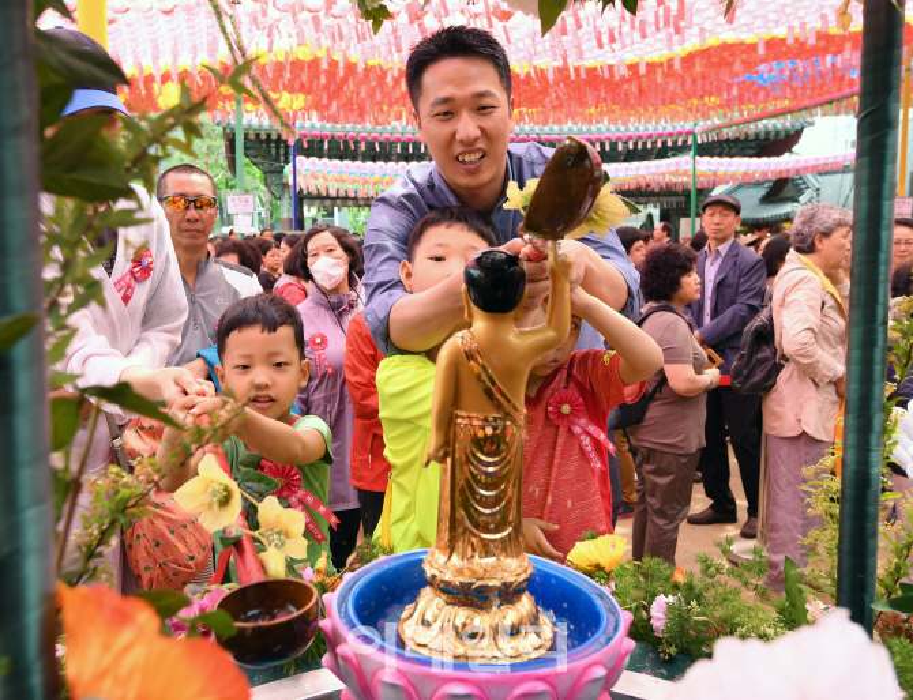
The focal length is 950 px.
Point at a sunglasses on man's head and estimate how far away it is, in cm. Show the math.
Location: (187, 203)
Edges: (161, 202), (217, 203)
Size in the image = √((217 - 161)² + (203 - 202)²) = 56 px
Real size ≈ 14.0 cm
Distance = focal length · real size / size in the image = 950 · 14.0 / 56 = 237.5 cm
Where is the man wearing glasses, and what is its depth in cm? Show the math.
Location: (196, 262)
Edges: (188, 164), (207, 376)
Size in the image = √((207 - 188)² + (376 - 164)²) = 213 px
Real size ≈ 54.1 cm
Distance = focal length · real size / size in the image = 950 · 54.1 / 213 = 241.3 cm
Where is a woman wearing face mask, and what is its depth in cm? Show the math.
Location: (329, 362)
Edges: (323, 224), (342, 567)
Size in the image = √((342 - 323)² + (567 - 224)²) = 344 px
Real size ≈ 101.6 cm
Distance = focal length · real size / size in the image = 950 · 101.6 / 344 = 280.6 cm
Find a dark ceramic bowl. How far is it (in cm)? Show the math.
Location: (275, 631)
Edges: (226, 648), (316, 593)
Size in the image = √((316 - 226)² + (648 - 593)²) = 105 px
Real size ≈ 12.4 cm
Distance = focal length · real size / size in the image = 950 · 12.4 / 105 = 112.2 cm
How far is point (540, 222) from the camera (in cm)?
118.7
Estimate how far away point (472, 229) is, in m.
1.559
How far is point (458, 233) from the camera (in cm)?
154.8
